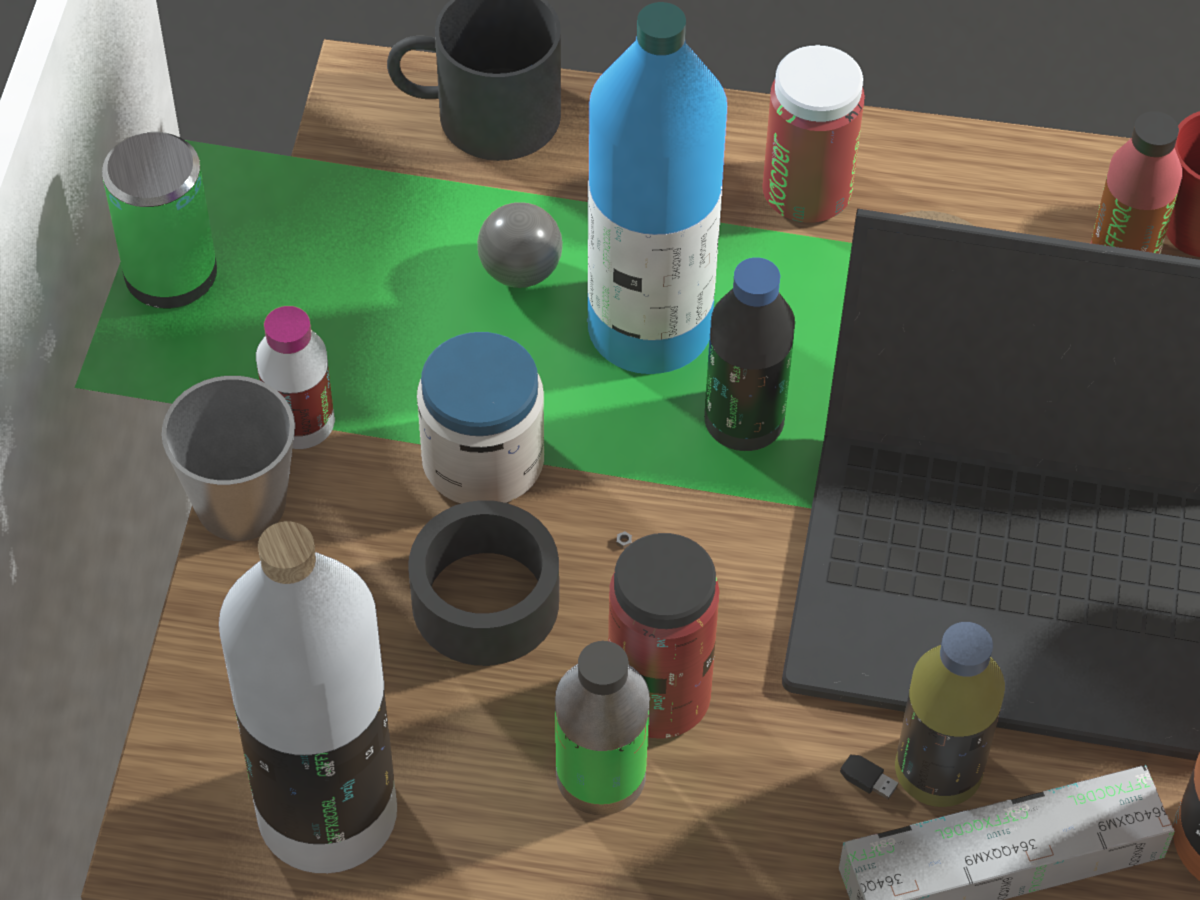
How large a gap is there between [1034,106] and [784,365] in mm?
1287

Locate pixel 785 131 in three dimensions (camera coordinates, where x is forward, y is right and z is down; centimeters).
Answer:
(196.9, 13.0, -22.2)

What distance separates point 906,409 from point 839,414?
0.151 ft

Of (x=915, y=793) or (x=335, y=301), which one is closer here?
(x=915, y=793)

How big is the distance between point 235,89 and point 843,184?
1.213 metres

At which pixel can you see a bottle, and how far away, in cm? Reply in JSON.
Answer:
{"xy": [298, 373], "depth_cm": 186.3}

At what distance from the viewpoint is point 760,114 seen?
2.103 meters

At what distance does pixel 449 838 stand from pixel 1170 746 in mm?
461

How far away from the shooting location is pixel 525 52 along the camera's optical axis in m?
2.101

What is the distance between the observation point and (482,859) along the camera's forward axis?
5.762 feet

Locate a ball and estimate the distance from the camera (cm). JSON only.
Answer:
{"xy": [519, 245], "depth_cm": 196.3}

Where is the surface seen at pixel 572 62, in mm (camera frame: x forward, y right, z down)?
(3094, -30, -425)

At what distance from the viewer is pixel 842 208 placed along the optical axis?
6.697 feet

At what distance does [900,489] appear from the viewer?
190.0 centimetres

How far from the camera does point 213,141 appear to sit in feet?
9.925

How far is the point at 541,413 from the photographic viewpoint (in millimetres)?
1862

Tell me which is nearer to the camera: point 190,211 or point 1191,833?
point 1191,833

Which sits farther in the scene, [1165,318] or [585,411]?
[585,411]

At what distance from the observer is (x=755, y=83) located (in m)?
3.079
